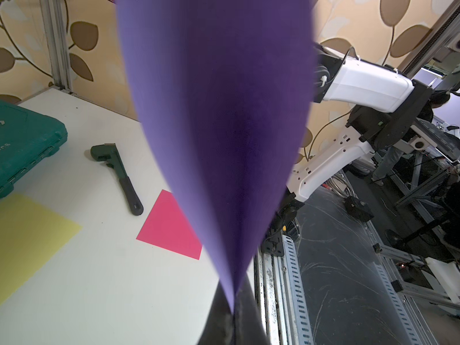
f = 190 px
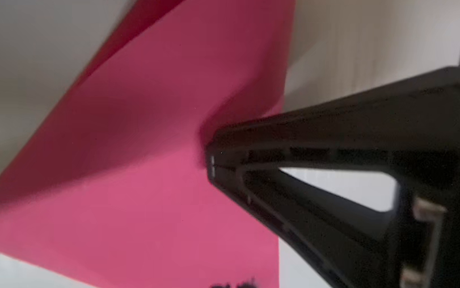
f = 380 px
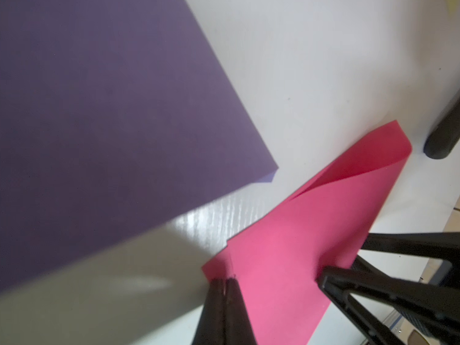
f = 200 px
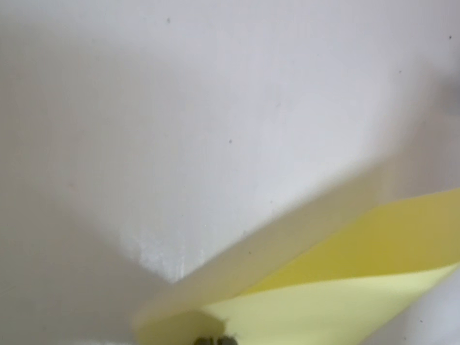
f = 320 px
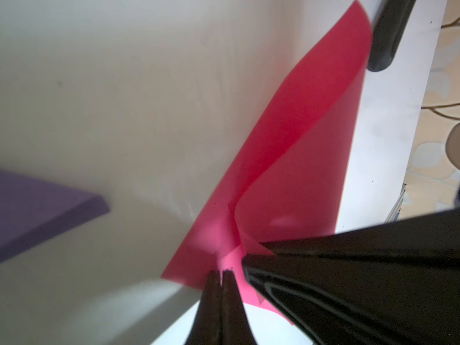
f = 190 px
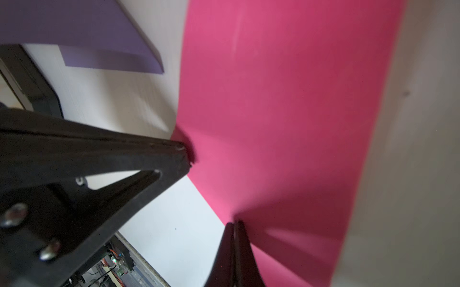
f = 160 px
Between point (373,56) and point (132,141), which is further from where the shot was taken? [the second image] Point (373,56)
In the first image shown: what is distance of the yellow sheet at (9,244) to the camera Around 0.338 meters
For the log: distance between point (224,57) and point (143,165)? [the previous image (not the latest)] Around 0.046 meters
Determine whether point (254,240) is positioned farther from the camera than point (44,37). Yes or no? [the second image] Yes
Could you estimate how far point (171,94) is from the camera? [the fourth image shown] Around 0.076 meters
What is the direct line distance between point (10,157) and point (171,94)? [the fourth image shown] Around 0.036 meters
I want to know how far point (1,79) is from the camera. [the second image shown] Around 0.097 meters
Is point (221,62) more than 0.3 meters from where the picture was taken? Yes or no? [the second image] No
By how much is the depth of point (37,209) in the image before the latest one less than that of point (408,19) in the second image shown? 0.114 meters
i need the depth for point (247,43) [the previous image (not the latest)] Around 0.076 meters
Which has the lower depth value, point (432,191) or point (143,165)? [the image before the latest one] Point (143,165)
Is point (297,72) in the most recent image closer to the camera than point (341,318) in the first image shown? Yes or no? Yes
